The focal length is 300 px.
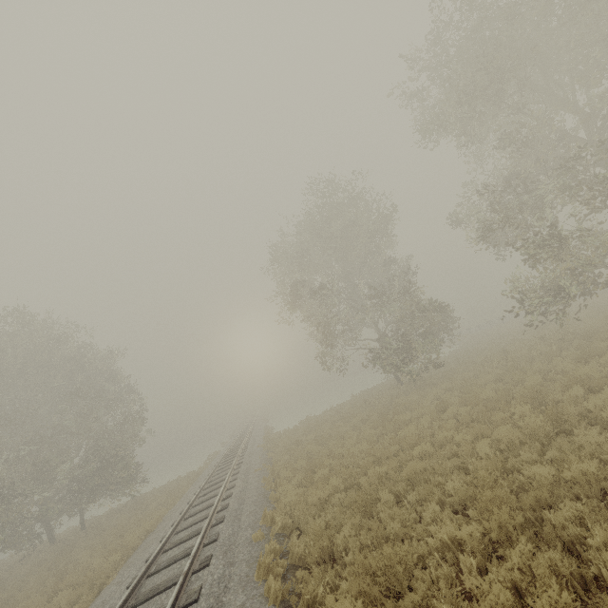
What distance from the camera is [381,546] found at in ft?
20.4

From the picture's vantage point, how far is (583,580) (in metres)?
3.93

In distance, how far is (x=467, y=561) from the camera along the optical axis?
470cm

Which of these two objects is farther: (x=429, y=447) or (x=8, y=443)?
(x=8, y=443)

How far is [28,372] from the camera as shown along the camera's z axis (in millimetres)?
21594

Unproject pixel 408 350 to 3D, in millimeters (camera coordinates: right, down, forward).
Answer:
(6550, 2901, 19141)

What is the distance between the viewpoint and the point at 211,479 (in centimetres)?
1845

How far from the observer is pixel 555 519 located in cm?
472

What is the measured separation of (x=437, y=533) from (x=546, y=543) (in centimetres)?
162

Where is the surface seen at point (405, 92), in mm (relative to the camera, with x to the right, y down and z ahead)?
(5876, -12277, 17656)

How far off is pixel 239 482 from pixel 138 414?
44.8ft

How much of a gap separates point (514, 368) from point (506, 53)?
14.0 m

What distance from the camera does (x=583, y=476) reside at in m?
5.28

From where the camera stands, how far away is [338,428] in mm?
17797

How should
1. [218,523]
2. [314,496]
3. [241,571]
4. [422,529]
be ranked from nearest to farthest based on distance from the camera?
1. [422,529]
2. [241,571]
3. [314,496]
4. [218,523]

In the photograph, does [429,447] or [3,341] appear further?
[3,341]

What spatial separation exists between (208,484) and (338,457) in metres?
9.07

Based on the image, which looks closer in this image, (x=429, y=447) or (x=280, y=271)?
(x=429, y=447)

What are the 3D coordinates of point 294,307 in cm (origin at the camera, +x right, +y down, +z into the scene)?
(-75, 25, 2277)

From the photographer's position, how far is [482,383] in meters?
14.1

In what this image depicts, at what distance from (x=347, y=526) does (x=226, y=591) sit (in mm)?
2798

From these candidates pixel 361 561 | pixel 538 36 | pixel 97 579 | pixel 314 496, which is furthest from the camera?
pixel 538 36
